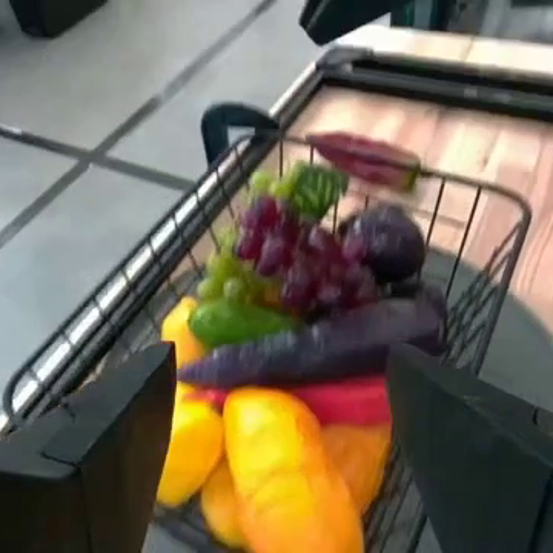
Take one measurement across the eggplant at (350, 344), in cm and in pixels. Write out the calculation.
Real size ≈ 14.8 cm
Opposite edges: (206, 386), (443, 318)
Apparent size = √((443 - 206)² + (386 - 318)²) = 247 px
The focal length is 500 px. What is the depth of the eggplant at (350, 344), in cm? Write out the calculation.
Distance from the camera = focal length × real size / apparent size = 500 × 14.8 / 247 = 30.0 cm
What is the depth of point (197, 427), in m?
0.294
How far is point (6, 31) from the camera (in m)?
3.226
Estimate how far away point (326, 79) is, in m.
0.666
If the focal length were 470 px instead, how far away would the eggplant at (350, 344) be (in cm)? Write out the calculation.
Distance from the camera = focal length × real size / apparent size = 470 × 14.8 / 247 = 28.2 cm
